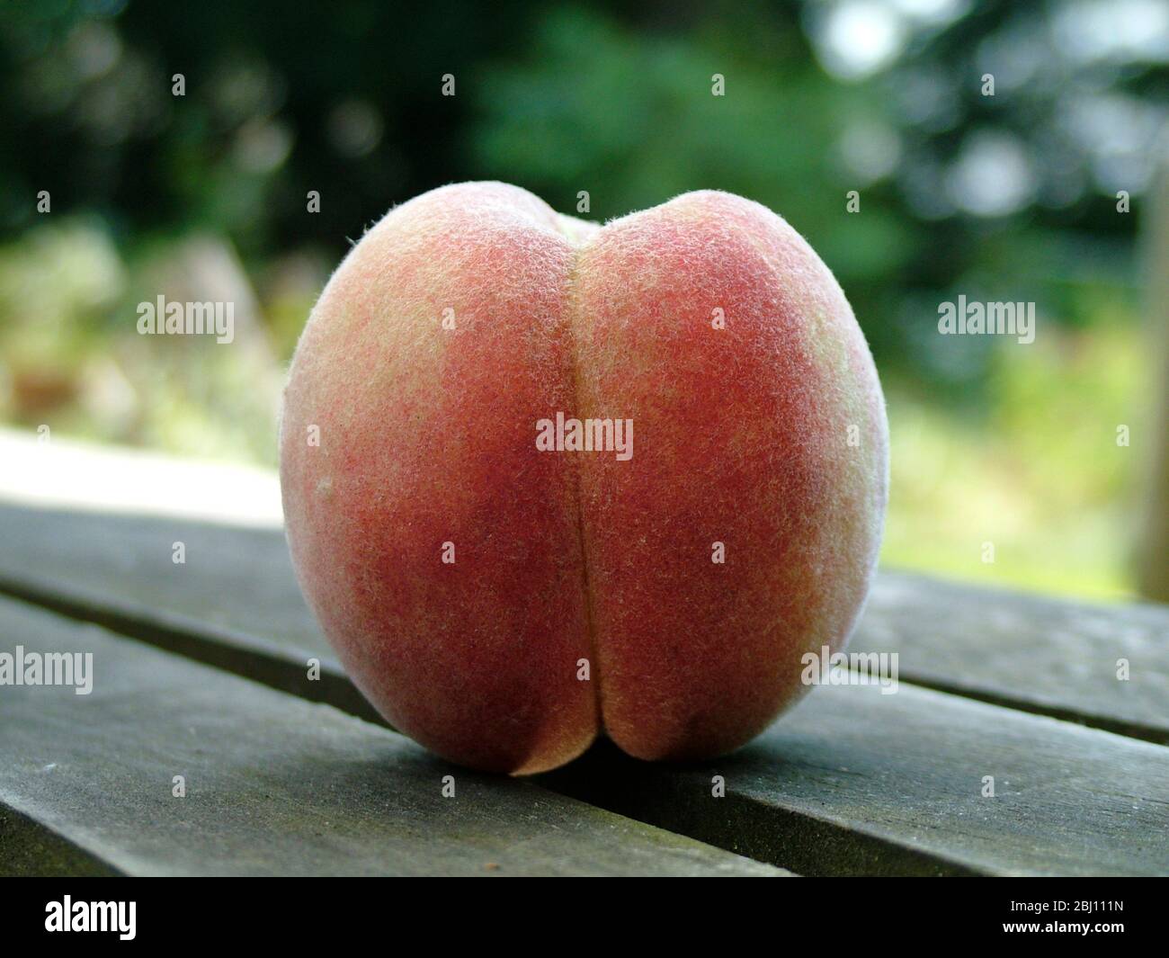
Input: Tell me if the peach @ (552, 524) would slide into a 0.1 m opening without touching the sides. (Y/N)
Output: Y
